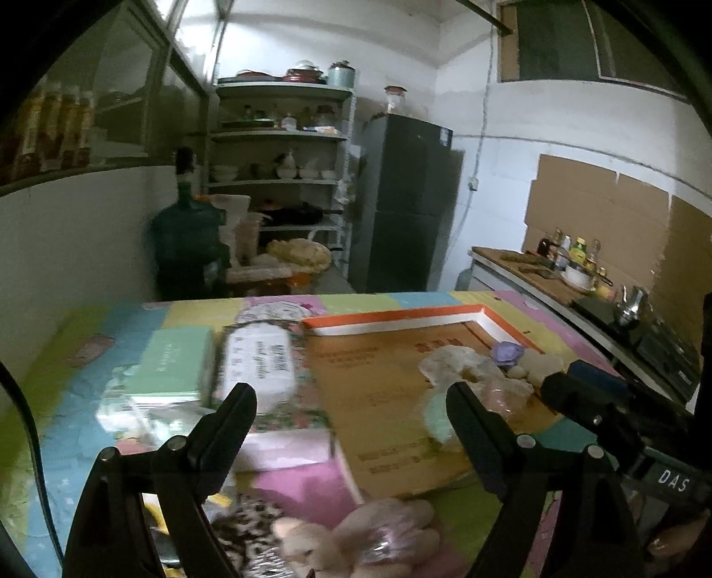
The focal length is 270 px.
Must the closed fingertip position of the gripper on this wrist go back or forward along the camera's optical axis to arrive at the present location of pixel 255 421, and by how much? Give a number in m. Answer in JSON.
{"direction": "forward", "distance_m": 0.029}

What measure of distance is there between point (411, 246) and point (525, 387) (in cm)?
195.0

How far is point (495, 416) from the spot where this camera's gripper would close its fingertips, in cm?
7.0

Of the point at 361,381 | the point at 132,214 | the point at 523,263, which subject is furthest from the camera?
the point at 523,263

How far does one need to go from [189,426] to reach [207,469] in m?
0.087

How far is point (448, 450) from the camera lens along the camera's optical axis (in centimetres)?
20.8

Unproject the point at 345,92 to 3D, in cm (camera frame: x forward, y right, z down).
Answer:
(148.8, -6.1, -155.5)

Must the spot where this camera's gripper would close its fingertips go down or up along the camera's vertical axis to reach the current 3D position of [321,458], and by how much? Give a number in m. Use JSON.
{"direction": "down", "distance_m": 0.078}

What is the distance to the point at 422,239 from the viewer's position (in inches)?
81.60

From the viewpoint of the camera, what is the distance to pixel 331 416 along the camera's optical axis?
235mm

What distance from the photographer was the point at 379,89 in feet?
5.883

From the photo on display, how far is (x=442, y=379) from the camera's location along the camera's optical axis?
0.815 feet

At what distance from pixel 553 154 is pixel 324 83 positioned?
5.304ft

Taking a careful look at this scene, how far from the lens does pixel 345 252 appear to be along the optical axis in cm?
232.9

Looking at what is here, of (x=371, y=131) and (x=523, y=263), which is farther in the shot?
(x=371, y=131)

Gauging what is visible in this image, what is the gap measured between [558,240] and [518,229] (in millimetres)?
348

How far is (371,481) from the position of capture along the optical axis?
0.180m

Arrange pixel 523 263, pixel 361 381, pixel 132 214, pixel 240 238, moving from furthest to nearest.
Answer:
pixel 240 238
pixel 523 263
pixel 132 214
pixel 361 381

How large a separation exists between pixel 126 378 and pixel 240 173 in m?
1.923

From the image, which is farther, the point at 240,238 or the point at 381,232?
the point at 381,232

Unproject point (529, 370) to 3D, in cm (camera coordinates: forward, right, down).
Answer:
(27.4, 21.1, 7.1)

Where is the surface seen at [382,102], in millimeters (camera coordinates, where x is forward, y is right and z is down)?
(1863, 256, -1823)

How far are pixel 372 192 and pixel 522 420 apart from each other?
1.850m

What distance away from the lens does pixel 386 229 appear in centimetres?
191.0

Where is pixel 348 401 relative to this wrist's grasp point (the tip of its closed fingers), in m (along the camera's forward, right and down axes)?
(0.123, -0.005, 0.053)

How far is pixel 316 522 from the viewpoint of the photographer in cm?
14.8
